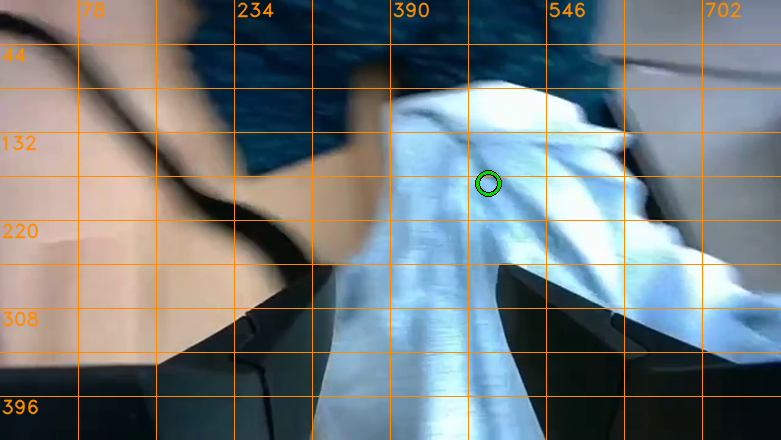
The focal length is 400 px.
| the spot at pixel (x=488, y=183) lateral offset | right 42 millimetres |
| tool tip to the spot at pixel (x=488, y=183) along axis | 111 millimetres |
